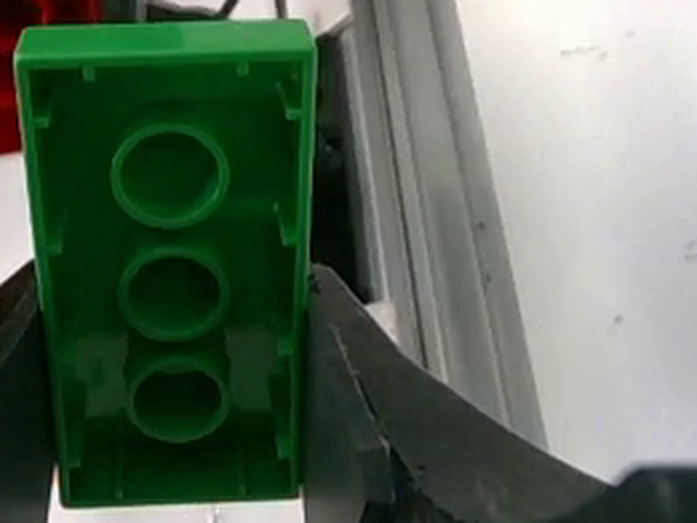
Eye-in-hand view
What's the z-distance of the spot at pixel (586, 36) from the camera? Report lengths in centimeters. Reply in plain English. Answer: Maybe 52.0 centimetres.
Quick one: depth of the spot at pixel (393, 244)? Report lengths in centimeters. Reply in plain English. Answer: Maybe 57.2 centimetres.
how far away is the spot at pixel (351, 433) from the camera in this shot
Report lengths in centimeters. Reply in plain English. Answer: Estimated at 9.0 centimetres.
Can you tell how far the spot at pixel (169, 377) is from the camera? Report lengths in centimeters. Reply in plain English. Answer: 13.4 centimetres, roughly.
Estimate the distance that separates the spot at pixel (169, 377) and the spot at pixel (393, 244). Report lengths in centimeters. Reply in plain English. Answer: approx 44.1 centimetres
What's the range from the camera to the spot at pixel (385, 65)? Report lengths in centimeters. Reply in plain English. Answer: It's 63.6 centimetres away.
Depth estimate for the spot at pixel (137, 300), please. Report lengths in centimeters. Reply in plain English. Answer: It's 12.4 centimetres away.
Depth estimate for the spot at pixel (247, 49), please. Report lengths in centimeters. Reply in plain English. Answer: About 10.7 centimetres.
